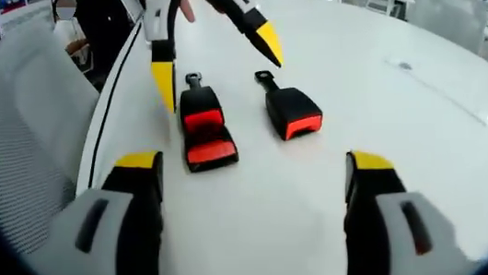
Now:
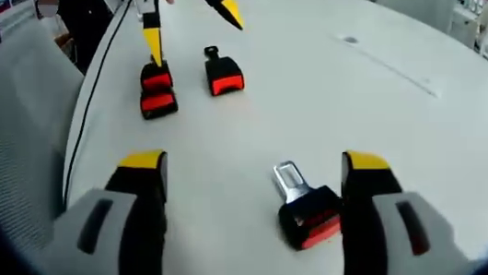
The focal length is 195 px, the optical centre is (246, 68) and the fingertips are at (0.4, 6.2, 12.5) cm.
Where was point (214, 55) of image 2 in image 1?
[270, 83]
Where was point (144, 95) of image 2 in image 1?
[190, 140]
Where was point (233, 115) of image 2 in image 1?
[307, 163]
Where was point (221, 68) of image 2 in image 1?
[294, 105]
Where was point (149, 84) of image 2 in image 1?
[193, 122]
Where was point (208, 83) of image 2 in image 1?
[272, 121]
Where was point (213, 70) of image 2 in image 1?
[284, 108]
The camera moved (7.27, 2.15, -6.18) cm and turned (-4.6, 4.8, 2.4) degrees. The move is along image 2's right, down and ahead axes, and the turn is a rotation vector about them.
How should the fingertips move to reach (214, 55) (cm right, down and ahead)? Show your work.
Same point in image 1: (270, 83)
Lens distortion: small
With the camera's turn undone = (270, 83) rotated by (4.6, -4.8, -2.4) degrees = (254, 67)
Parallax in x = 254 - 214 = 40 px
Pixels from centre = 254 - 246 = 8 px
Depth = (focal length * move right - pixels from centre * move ahead) / parallax = (195 * 7.27 - 8 * (-6.18)) / 40 = (1417.65 - (-49.44)) / 40 = 1467.09 / 40 = 36.7 cm
Right of the camera = (x - centre x) * depth / focal length = (214 - 246) * 36.7 / 195 = -6.0 cm
Down from the camera = (y - centre y) * depth / focal length = (55 - 68) * 36.7 / 195 = -2.4 cm
Offset = (right, down, depth) - fingertips = (-6.0, -2.4, 36.7) - (0.4, 6.2, 12.5) = (-6.4, -8.6, 24.2) cm
Between the fingers? no
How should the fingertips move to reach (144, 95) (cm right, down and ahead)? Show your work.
Same point in image 1: (190, 140)
Lens distortion: too large to triangulate
Estimated depth ≈ 23.7 cm
Right of the camera ≈ -13.8 cm
Down from the camera ≈ 3.6 cm
Offset = (right, down, depth) - fingertips = (-13.8, 3.6, 23.7) - (0.4, 6.2, 12.5) = (-14.2, -2.6, 11.2) cm
Between the fingers? no
